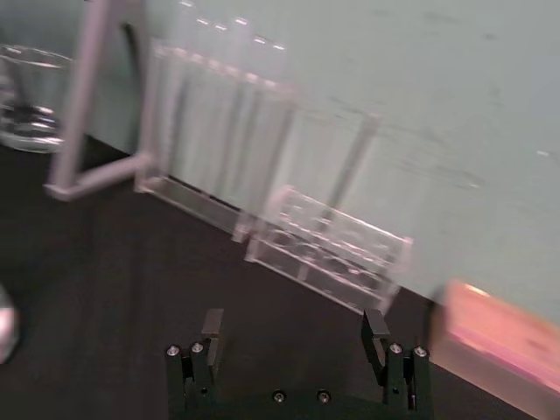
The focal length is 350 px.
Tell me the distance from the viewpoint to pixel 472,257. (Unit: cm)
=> 39.0cm
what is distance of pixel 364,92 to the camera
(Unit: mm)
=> 373mm
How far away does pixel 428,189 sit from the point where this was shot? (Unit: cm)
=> 38.2cm
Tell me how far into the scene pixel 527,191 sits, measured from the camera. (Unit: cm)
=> 34.5cm
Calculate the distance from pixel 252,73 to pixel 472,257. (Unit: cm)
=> 31.9cm
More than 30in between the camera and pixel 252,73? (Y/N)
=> N
